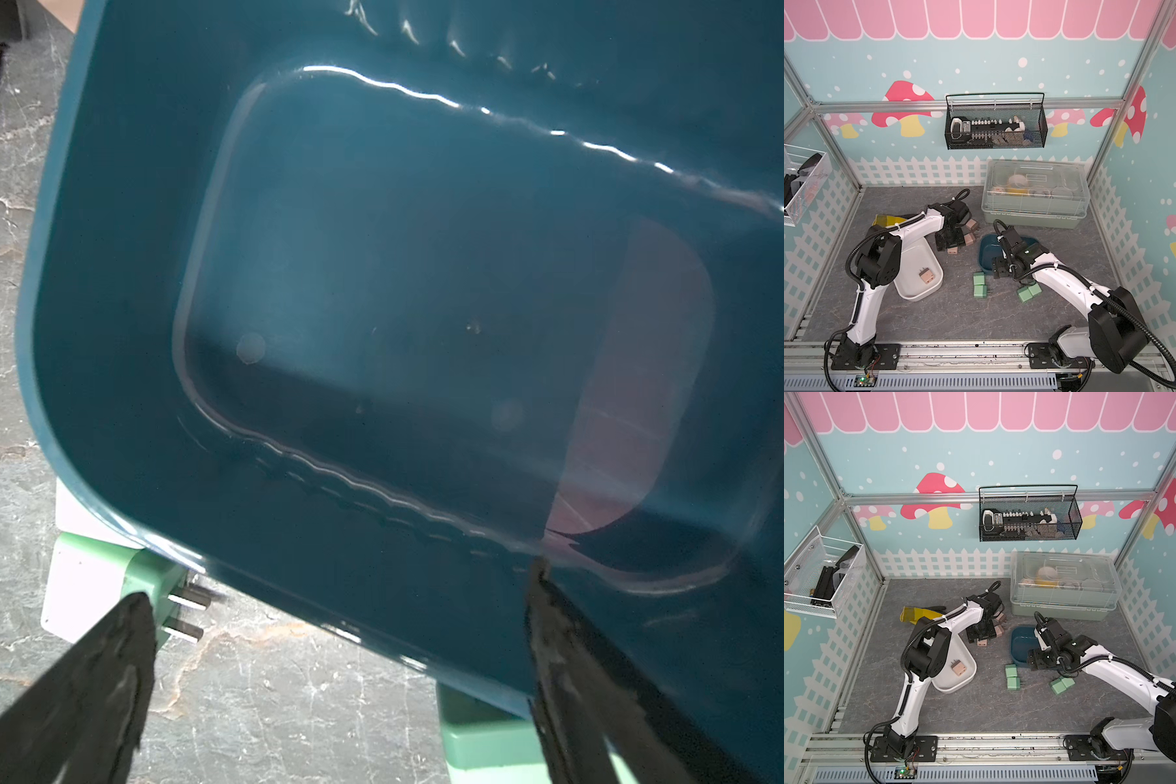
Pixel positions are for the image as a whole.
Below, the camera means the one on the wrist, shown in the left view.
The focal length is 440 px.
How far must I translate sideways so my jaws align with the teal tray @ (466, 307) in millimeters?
47 millimeters right
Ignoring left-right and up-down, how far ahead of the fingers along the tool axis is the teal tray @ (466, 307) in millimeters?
Roughly 96 millimeters
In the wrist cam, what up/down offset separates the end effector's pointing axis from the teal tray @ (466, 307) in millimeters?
39 millimeters up
